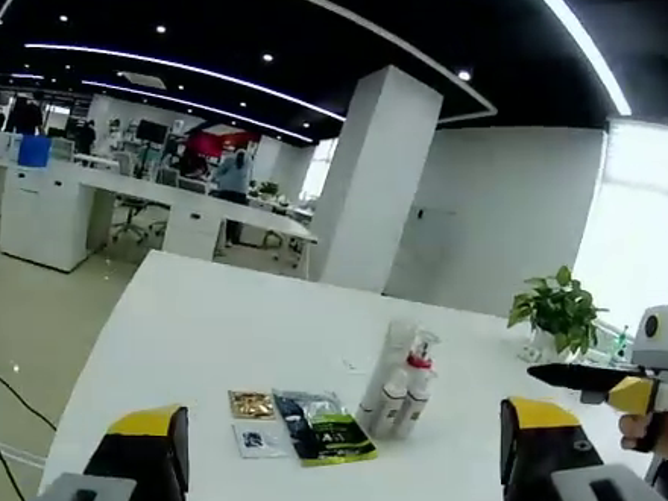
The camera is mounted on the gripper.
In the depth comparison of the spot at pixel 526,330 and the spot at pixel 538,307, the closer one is the spot at pixel 538,307.
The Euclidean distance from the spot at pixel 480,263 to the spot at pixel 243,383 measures 2.89 m.
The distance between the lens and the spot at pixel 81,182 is 1.76 m.
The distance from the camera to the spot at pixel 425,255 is 3.54 m.
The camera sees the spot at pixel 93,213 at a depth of 2.22 m.
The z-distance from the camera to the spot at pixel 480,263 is 2.89 m.
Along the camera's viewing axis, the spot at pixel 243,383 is 0.46 m out.
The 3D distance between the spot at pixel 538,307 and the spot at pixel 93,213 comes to 3.16 m.
